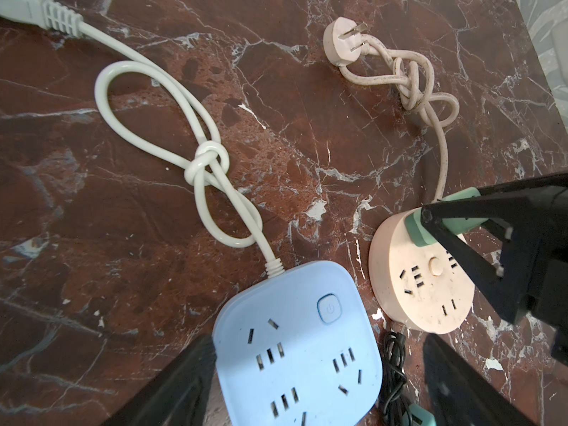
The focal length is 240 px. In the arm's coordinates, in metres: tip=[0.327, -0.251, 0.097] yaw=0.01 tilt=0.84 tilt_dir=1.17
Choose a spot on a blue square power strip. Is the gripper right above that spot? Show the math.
Blue square power strip: pixel (301, 367)
Spot straight below the gripper: (279, 329)
Gap right in the image: about 0.015 m
Gap up in the image: about -0.020 m
Image right, in the arm's axes = (cos(yaw), sin(yaw)) = (cos(0.01), sin(0.01)) = (1.000, 0.010)
Image up, in the arm's axes = (-sin(yaw), cos(yaw)) = (-0.010, 1.000)
Move = gap right * image right + gap up * image up = 0.015 * (1.000, 0.010) + (-0.020) * (-0.010, 1.000) = (0.015, -0.020) m
Target = tip + move = (0.327, -0.251) + (0.015, -0.020) = (0.342, -0.271) m
Length of the move = sqrt(0.015^2 + (-0.020)^2) = 0.025 m
Lined up (within 0.02 m)? 0.025 >= 0.02, so no
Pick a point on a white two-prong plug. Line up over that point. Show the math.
White two-prong plug: pixel (343, 42)
Spot straight below the gripper: (279, 329)
Gap right in the image: about 0.050 m
Gap up in the image: about 0.227 m
Image right, in the arm's axes = (cos(yaw), sin(yaw)) = (cos(0.01), sin(0.01)) = (1.000, 0.010)
Image up, in the arm's axes = (-sin(yaw), cos(yaw)) = (-0.010, 1.000)
Move = gap right * image right + gap up * image up = 0.050 * (1.000, 0.010) + 0.227 * (-0.010, 1.000) = (0.048, 0.228) m
Target = tip + move = (0.327, -0.251) + (0.048, 0.228) = (0.375, -0.023) m
Length of the move = sqrt(0.048^2 + 0.228^2) = 0.233 m
Lined up before the move (within 0.02 m)? 0.233 >= 0.02, so no
